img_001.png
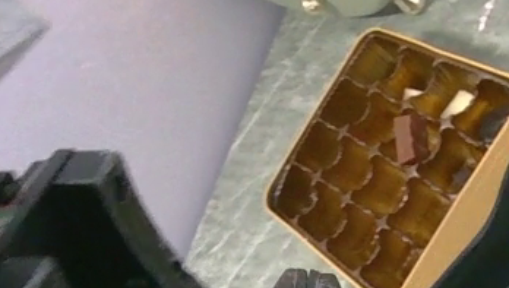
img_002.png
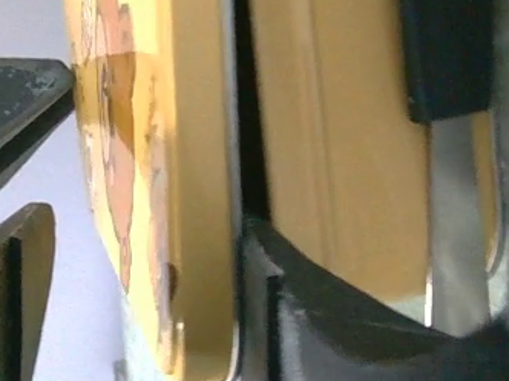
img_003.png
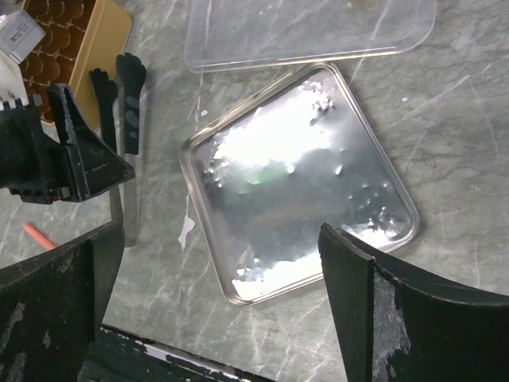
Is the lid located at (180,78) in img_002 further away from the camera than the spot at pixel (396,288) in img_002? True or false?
false
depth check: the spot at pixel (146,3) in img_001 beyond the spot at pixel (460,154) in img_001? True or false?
true
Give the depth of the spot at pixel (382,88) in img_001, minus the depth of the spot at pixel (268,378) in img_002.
421 millimetres
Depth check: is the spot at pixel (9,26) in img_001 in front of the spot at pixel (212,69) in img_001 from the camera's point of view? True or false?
true
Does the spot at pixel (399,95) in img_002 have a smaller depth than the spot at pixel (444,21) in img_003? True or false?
true
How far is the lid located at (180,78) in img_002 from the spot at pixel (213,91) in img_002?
approx. 7 millimetres
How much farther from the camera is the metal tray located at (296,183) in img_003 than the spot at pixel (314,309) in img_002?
236 millimetres
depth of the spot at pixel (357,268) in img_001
approx. 455 millimetres
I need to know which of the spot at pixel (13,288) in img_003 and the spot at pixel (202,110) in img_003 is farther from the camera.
the spot at pixel (202,110) in img_003
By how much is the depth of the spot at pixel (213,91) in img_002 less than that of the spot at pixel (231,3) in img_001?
598 millimetres
